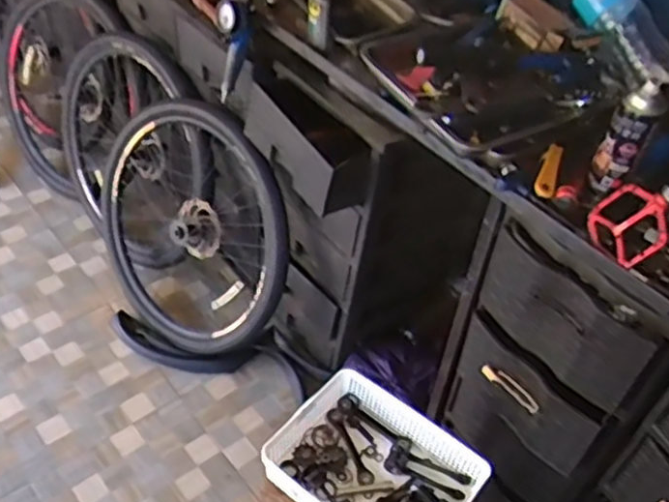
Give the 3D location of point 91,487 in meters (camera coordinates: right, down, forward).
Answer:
(-0.573, 0.557, 1.558)

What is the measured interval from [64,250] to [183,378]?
652 millimetres

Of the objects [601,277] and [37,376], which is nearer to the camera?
[601,277]

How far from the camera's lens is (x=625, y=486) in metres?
1.115

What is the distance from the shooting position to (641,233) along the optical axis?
0.990 m

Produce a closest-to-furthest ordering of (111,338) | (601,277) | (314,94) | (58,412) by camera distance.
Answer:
(601,277)
(314,94)
(58,412)
(111,338)

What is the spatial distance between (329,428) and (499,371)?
33.2 cm

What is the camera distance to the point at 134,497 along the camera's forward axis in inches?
61.18

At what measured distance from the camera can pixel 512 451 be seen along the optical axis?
131.5 centimetres

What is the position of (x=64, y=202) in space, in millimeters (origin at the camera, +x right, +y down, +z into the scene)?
(-908, -158, 2305)

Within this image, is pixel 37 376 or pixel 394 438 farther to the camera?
pixel 37 376

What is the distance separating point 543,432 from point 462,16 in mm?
860

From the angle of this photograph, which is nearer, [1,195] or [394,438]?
[394,438]

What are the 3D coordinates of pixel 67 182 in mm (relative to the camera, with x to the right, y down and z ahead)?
(-908, -229, 2336)

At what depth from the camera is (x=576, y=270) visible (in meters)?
1.009

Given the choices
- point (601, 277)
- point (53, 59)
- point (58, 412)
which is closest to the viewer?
point (601, 277)

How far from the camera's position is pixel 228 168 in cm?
180.5

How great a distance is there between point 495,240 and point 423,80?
28.8 centimetres

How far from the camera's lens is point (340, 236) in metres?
1.523

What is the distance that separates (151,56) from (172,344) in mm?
770

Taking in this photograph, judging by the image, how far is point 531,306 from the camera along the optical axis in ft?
3.579

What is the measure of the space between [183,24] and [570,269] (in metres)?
1.134

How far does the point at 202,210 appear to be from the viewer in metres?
1.785
